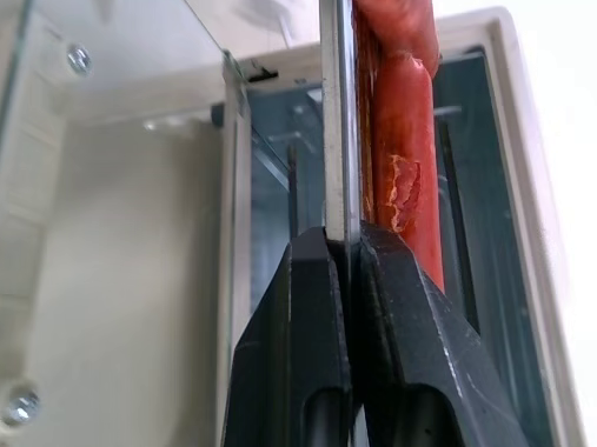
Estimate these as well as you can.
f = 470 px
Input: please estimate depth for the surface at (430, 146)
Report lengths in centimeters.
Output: The camera is 11.9 cm from the surface at (430, 146).
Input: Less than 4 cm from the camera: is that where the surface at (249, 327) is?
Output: No.
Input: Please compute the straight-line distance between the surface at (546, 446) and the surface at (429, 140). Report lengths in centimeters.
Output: They're about 16.8 cm apart.
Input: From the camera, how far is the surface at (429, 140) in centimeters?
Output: It's about 11.9 cm away.
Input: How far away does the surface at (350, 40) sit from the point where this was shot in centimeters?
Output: The surface at (350, 40) sits about 8.7 cm away.
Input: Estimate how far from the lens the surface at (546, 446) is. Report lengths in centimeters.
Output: Looks like 20.8 cm.
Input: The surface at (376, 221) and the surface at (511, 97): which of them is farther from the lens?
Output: My answer is the surface at (511, 97).
